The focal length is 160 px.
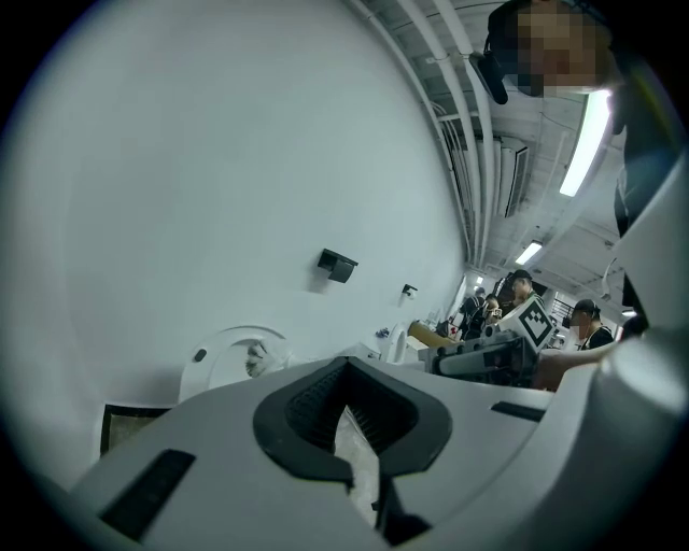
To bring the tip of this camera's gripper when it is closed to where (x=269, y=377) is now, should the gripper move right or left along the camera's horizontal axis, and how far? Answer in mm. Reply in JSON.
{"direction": "left", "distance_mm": 49}

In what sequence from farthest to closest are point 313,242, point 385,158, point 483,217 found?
point 483,217 > point 385,158 > point 313,242

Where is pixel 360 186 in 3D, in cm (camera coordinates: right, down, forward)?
(9.9, -52.6, 88.2)

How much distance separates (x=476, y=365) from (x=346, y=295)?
930mm

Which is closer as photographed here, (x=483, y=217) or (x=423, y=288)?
(x=423, y=288)

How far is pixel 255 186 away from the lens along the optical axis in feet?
1.799

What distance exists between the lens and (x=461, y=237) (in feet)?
9.488

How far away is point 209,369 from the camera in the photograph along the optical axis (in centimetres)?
33.3

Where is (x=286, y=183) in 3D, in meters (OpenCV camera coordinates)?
(-0.241, -0.398, 0.623)

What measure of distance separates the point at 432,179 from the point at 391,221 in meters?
0.868

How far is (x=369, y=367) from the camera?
9.2 centimetres

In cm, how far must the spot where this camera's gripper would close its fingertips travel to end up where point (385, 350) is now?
108.9

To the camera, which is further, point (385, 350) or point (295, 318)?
point (385, 350)

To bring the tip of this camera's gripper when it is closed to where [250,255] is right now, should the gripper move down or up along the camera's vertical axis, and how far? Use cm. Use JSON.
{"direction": "up", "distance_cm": 13.8}

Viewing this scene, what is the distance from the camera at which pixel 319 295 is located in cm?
92.7

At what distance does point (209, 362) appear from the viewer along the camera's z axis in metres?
0.335

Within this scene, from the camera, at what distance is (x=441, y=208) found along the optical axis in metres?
1.791

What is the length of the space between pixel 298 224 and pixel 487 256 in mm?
5265

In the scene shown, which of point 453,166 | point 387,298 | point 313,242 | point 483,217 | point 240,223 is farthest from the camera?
point 483,217

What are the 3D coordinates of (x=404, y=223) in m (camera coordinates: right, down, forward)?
(0.519, -0.449, 1.298)

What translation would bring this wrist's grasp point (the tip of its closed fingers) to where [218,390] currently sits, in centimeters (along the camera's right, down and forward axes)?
(-6.9, 0.2, -5.2)

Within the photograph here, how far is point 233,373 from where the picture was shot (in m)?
0.398

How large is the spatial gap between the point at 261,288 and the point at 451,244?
2.956m

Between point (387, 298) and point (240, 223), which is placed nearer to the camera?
point (240, 223)

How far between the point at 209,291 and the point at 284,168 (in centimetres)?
59.4

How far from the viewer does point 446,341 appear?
191.7 cm

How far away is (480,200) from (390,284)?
2617 mm
